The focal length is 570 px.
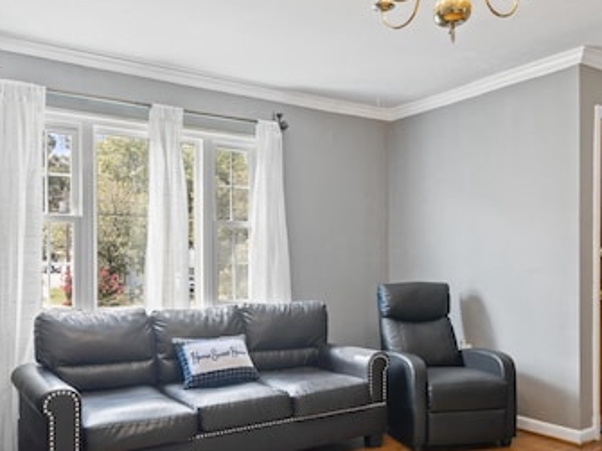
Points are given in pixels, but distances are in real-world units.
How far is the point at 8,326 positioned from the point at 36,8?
70.9 inches

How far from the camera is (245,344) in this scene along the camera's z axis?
147 inches

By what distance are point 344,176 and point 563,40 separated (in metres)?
1.95

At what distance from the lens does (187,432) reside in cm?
285

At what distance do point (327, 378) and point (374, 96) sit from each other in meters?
2.45

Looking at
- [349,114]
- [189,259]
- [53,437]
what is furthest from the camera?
[349,114]

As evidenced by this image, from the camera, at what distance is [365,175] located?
520 cm

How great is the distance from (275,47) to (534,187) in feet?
6.68

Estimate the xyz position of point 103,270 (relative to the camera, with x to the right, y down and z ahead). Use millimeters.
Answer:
(-1352, 311, 3806)

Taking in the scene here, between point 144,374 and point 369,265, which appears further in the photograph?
point 369,265

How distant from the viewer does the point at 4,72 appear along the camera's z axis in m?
3.46

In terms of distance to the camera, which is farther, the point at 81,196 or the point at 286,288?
the point at 286,288

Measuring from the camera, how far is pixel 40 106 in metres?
3.47

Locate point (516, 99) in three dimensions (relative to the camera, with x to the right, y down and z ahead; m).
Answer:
(1.54, -0.89, 4.31)

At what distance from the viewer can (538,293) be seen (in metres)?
4.08

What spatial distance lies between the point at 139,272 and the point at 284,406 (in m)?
1.45

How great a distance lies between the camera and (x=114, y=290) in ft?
12.6

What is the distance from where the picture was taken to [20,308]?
10.8ft

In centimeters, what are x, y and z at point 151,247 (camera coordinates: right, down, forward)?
(-103, 15, 388)

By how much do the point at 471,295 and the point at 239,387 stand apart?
211cm

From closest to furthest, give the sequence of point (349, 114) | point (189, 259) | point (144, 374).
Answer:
point (144, 374), point (189, 259), point (349, 114)

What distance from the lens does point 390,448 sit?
3.69 meters
